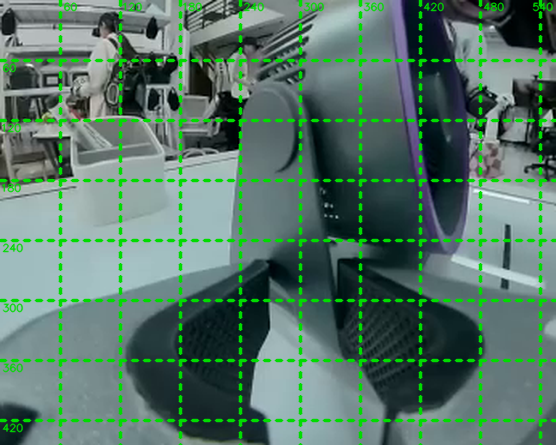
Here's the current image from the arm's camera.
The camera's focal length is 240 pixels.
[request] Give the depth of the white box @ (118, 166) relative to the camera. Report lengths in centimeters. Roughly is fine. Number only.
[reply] 21
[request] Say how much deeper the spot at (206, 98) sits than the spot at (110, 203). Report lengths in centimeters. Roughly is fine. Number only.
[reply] 246
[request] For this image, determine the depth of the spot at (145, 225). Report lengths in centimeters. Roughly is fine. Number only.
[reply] 25
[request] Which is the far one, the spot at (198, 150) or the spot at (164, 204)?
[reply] spot at (198, 150)
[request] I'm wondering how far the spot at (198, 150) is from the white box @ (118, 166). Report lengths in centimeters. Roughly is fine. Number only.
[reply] 324
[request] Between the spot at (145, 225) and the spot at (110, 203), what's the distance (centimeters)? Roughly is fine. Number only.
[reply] 4
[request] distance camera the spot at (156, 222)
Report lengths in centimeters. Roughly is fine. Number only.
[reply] 25
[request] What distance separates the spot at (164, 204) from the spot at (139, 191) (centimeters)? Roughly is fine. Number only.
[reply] 4
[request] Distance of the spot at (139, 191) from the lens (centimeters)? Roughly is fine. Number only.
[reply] 25
